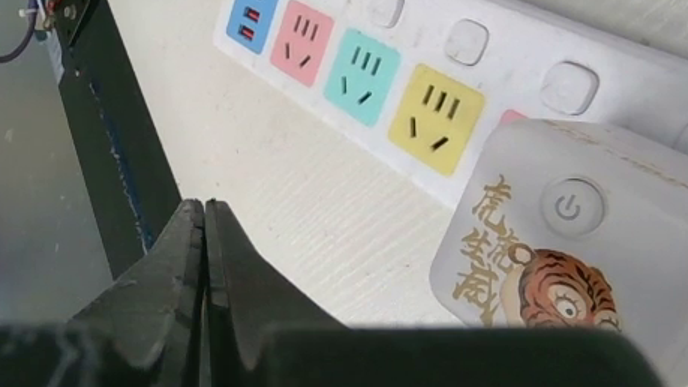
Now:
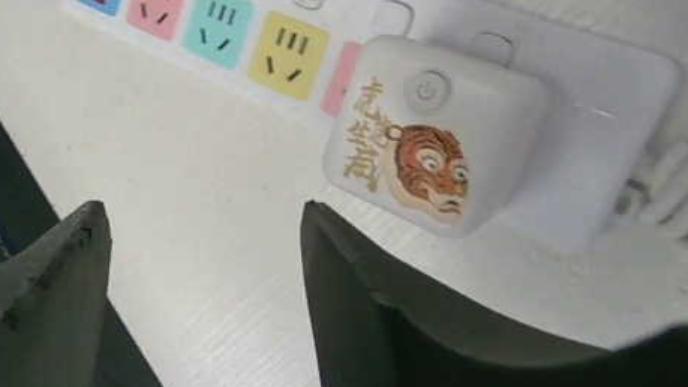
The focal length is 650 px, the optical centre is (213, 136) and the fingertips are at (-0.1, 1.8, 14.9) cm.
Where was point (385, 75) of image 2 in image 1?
[517, 176]
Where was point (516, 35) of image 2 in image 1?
out of view
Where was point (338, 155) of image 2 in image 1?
[447, 268]
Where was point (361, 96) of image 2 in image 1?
[484, 198]
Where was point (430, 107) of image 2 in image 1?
[572, 230]
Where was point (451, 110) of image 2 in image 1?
[603, 240]
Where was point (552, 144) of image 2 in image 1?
out of view
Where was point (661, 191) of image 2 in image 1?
out of view
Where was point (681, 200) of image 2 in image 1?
out of view
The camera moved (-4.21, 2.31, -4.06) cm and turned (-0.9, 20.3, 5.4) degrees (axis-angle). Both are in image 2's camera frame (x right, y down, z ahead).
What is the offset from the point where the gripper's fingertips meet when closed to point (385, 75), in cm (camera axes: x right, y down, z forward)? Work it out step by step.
Same point in image 1: (517, 176)
Lens distortion: small
Corrected for the turn = (517, 176) rotated by (0.9, -20.3, -5.4) degrees = (269, 147)
Shift in x = 269 - 385 = -116 px
Pixels from centre = 269 - 213 = 56 px
Depth = (focal length * move right - pixels from centre * move ahead) / shift = (650 * (-4.21) - 56 * (-4.06)) / (-116) = (-2736.5 - (-227.36)) / (-116) = -2509.14 / (-116) = 21.6 cm
Right of the camera = (x - centre x) * depth / focal length = (385 - 213) * 21.6 / 650 = 5.7 cm
Down from the camera = (y - centre y) * depth / focal length = (75 - 136) * 21.6 / 650 = -2.0 cm
Offset = (right, down, depth) - fingertips = (5.7, -2.0, 21.6) - (-0.1, 1.8, 14.9) = (5.8, -3.8, 6.7) cm
Would closing now pinch that exact spot? no
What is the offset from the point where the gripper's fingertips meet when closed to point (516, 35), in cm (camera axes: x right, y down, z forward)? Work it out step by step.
Same point in image 1: out of view, so can't triangulate
Depth ≈ 24.7 cm
Right of the camera = (x - centre x) * depth / focal length = (516 - 213) * 24.7 / 650 = 11.5 cm
Down from the camera = (y - centre y) * depth / focal length = (35 - 136) * 24.7 / 650 = -3.8 cm
Offset = (right, down, depth) - fingertips = (11.5, -3.8, 24.7) - (-0.1, 1.8, 14.9) = (11.6, -5.6, 9.8) cm
Would closing now pinch that exact spot? no
